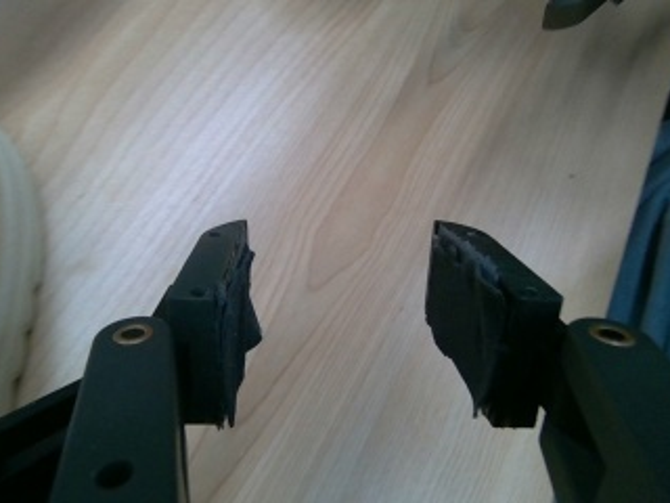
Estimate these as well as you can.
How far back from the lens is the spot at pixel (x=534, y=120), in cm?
25.0 centimetres

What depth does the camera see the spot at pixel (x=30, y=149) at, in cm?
16.4 centimetres

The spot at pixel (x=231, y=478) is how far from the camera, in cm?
15.4 centimetres

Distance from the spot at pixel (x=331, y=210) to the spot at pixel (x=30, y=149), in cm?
12.2 centimetres

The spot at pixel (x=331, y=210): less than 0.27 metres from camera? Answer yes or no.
Yes

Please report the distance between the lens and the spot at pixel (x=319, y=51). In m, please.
0.221 metres

